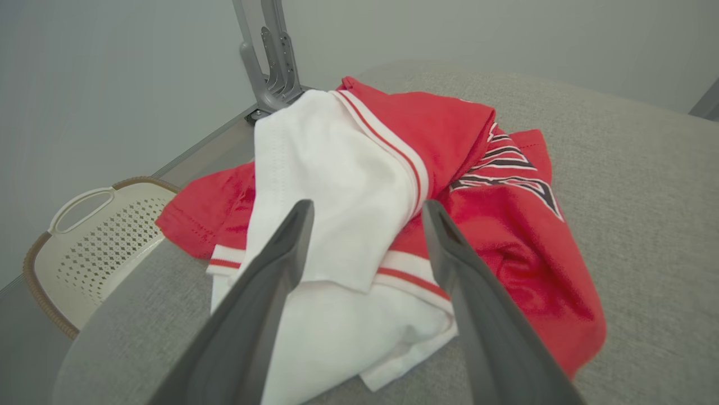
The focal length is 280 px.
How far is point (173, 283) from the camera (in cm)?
17.3
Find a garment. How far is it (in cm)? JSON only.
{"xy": [368, 151], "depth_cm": 15.5}
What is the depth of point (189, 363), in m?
0.054
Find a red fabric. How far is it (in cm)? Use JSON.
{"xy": [487, 166], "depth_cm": 17.5}
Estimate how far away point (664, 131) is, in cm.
22.5
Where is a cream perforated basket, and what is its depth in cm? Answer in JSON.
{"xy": [83, 257], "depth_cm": 47.8}
